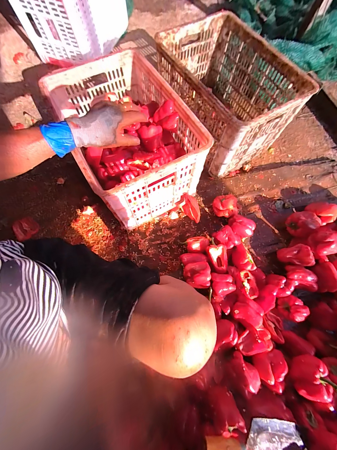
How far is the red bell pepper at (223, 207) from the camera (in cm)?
71.0
